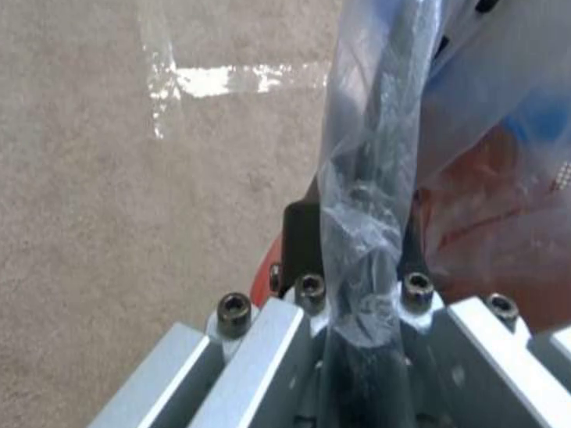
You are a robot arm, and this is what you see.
(1) How far off is point [170, 62] from whoever took this picture? Roughly is fine. Reply in plain English.
Solution: It's roughly 60 cm from the lens.
(2) Which of these two is further from the camera: point [297, 58], point [95, 115]? Reply in plain English.
Solution: Point [297, 58] is more distant.
(3) Estimate the true distance between point [300, 176] and point [265, 394]. Roughly is fine. Reply in plain English.
Solution: It comes to 51 cm.
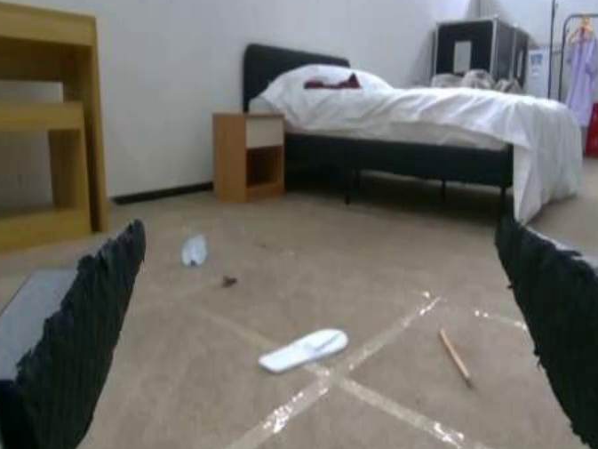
(4) How far off is point [295, 45] from whoever took this picture? Roughly is fine. Reply in plain English.
Solution: It's roughly 375 cm from the lens.
(5) Which of these two is further from the camera: point [473, 9], point [583, 230]? Reply in plain English.
Solution: Point [473, 9] is more distant.
(6) Estimate the true distance between point [88, 31] and point [143, 207]. Roughly is fine. Reply in plain English.
Solution: It comes to 88 cm.
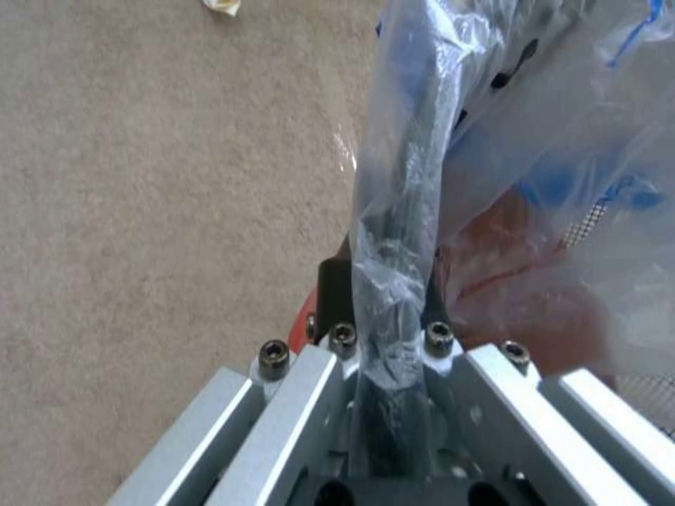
(7) How far off is point [474, 251] from whoever took this picture? Roughly is fine. Reply in plain English.
Solution: It's roughly 20 cm from the lens.
(8) Which of these two is further from the camera: point [146, 77], point [8, 400]? Reply in plain English.
Solution: Point [146, 77] is more distant.
(9) Estimate the true distance between point [59, 129] and point [474, 251]. Roughly is fine. Reply in plain English.
Solution: It comes to 51 cm.
